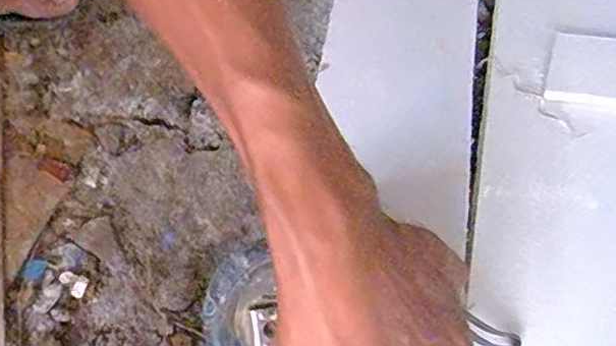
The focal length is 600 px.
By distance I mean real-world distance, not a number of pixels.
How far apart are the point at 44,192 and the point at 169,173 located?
0.084 metres

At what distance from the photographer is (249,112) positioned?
208 mm

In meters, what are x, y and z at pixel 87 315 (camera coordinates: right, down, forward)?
(-0.135, 0.087, 0.366)

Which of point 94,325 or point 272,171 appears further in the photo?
point 94,325

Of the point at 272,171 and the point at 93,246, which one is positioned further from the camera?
the point at 93,246

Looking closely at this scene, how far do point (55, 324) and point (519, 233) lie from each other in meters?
0.279

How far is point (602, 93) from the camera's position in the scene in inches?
14.66

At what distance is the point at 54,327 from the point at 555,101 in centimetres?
33.7

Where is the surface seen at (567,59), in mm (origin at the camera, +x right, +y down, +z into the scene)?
(168, -73, 391)

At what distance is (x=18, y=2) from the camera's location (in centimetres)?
45.8

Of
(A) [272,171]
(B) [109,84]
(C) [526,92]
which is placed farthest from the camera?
(B) [109,84]

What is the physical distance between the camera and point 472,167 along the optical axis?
13.93 inches

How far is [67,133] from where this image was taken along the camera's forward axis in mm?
429

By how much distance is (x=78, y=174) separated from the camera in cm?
41.4

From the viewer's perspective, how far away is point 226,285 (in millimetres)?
253

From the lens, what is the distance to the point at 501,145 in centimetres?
36.7

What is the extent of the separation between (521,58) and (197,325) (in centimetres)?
27.1

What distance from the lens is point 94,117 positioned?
0.436m

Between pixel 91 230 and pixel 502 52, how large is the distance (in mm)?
300

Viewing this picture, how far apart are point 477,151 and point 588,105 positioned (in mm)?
76

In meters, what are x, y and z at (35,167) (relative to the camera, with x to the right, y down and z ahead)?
(-0.189, -0.004, 0.415)

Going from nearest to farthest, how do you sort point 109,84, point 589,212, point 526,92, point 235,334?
point 235,334
point 589,212
point 526,92
point 109,84

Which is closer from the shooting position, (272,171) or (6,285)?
(272,171)
